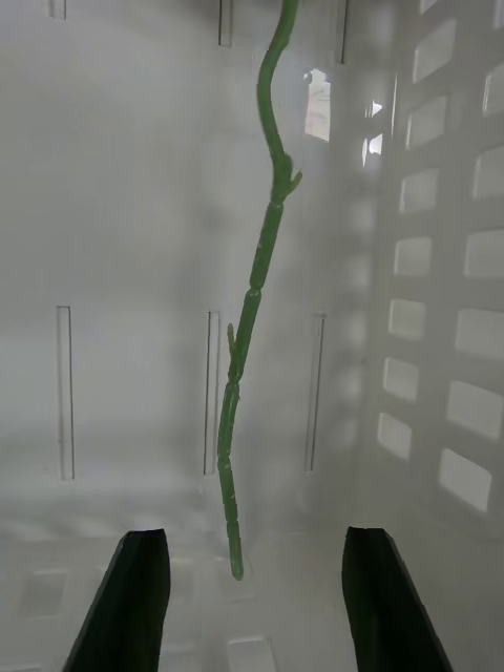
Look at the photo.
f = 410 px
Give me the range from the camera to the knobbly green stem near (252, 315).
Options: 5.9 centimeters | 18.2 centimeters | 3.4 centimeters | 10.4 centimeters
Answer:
18.2 centimeters
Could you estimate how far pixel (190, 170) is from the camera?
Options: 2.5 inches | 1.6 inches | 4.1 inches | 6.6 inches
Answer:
6.6 inches
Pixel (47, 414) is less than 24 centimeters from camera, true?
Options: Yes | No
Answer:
Yes
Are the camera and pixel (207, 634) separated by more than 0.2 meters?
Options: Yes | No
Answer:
No
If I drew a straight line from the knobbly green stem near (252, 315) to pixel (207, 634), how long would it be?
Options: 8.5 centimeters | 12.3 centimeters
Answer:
12.3 centimeters
